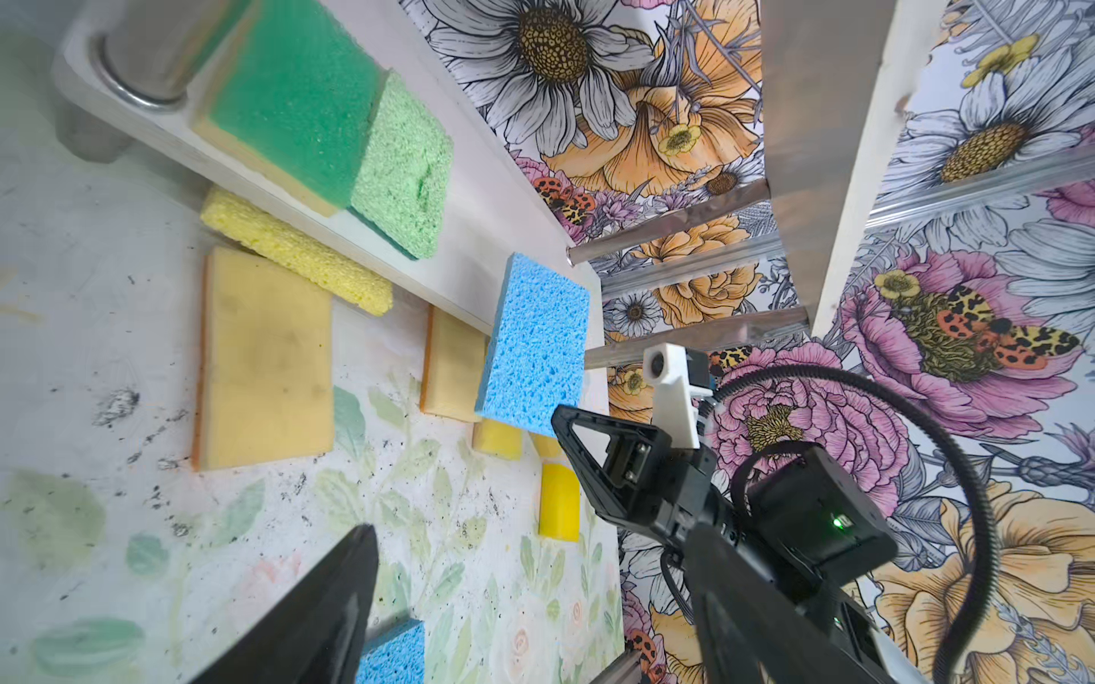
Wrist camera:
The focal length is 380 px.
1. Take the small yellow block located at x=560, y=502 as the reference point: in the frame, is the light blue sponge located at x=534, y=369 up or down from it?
Up.
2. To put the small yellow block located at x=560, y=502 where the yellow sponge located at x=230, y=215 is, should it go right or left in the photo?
Left.
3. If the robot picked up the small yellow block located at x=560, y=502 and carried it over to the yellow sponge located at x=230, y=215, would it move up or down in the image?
Up.
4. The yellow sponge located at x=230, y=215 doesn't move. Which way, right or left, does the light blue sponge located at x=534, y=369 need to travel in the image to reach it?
Left.
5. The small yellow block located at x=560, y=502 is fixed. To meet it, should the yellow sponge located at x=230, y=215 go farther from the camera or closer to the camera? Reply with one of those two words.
Farther.
